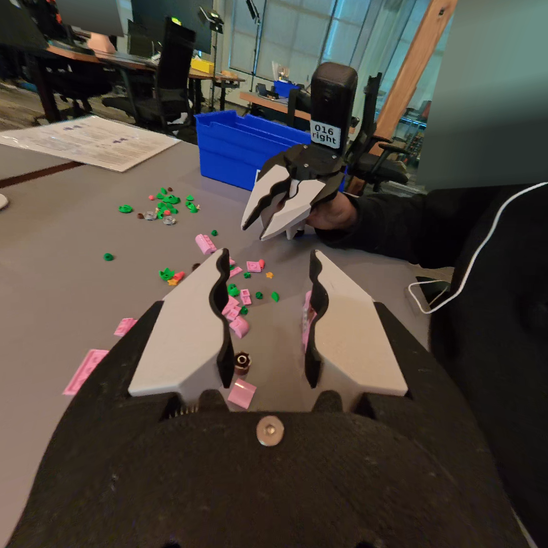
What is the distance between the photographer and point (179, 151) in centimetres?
54.7

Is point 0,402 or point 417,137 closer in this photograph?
point 0,402

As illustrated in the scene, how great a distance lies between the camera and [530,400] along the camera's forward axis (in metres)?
0.18

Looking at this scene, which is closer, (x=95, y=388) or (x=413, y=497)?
(x=413, y=497)

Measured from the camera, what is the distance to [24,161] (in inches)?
13.81

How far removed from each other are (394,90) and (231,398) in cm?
293.0

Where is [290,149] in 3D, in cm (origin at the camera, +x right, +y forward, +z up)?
(2.1, 29.2, 15.8)

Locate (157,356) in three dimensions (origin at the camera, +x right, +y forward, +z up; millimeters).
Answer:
(-36, 71, -25)

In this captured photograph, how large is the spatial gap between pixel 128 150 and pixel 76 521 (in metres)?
0.59

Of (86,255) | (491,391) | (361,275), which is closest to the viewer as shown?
(491,391)

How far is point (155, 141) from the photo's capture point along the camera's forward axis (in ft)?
1.83

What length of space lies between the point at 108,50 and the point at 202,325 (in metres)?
3.01

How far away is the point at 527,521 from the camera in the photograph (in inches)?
5.98

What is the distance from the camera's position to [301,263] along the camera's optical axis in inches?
12.81

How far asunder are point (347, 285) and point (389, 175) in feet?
7.73

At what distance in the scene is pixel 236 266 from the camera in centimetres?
28.9

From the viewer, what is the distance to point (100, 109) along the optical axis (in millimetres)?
2693
